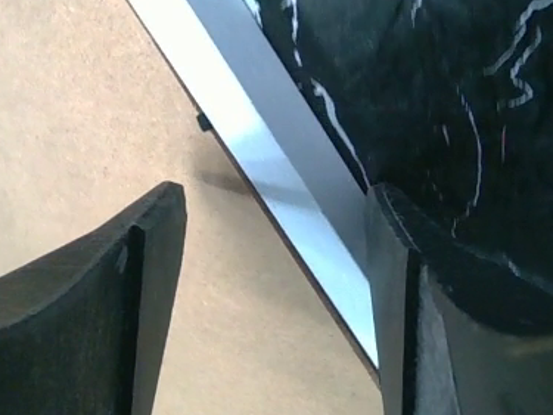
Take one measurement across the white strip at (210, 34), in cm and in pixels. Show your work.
Physical size ≈ 2.1 cm
Edges: (170, 62), (246, 11)
Size in pixels = sqrt((246 - 170)^2 + (62 - 11)^2) = 92 px
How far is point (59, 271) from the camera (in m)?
0.091
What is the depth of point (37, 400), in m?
0.067
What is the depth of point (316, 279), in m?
0.163
